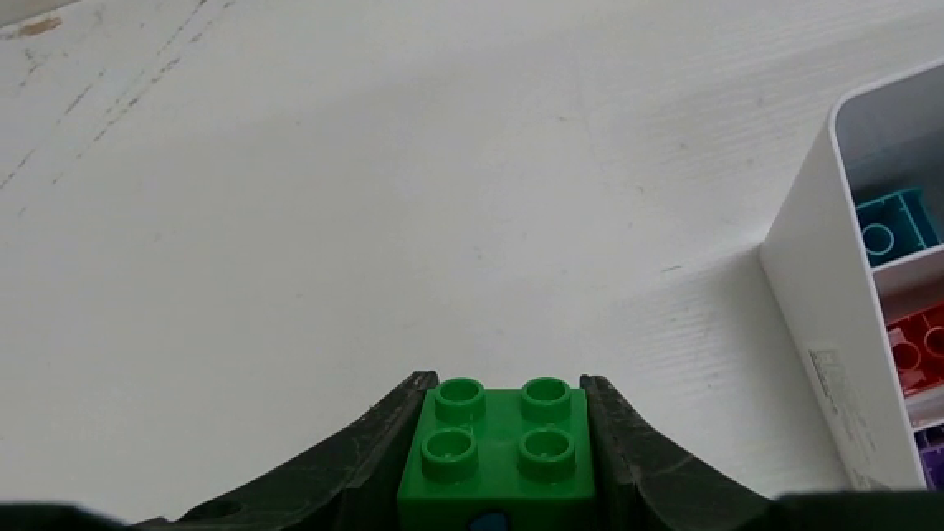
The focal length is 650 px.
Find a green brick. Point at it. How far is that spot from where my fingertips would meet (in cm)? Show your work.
Where the fingertips would meet: pixel (506, 387), depth ≈ 14.9 cm
Green brick: pixel (496, 493), depth ≈ 10.0 cm
Forward = object depth − fingertip depth = 10.0 − 14.9 = -4.9 cm
Right of the fingertips ≈ 0.0 cm
Down from the fingertips ≈ 1.1 cm
Straight-line distance = √(forward² + right² + down²) = √((-4.9)² + 0.0² + 1.1²) = 5.0 cm
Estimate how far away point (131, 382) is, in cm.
35.3
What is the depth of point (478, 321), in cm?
32.8
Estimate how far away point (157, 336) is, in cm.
35.6
